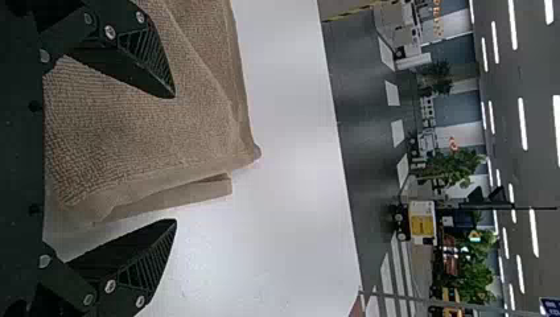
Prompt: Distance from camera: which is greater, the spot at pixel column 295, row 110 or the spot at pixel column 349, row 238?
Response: The spot at pixel column 349, row 238.

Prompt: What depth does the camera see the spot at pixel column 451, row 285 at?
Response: 8.51m.

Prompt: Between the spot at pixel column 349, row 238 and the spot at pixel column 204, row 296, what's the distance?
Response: 0.36m.

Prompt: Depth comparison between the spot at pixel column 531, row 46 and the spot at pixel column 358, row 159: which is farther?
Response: The spot at pixel column 531, row 46.

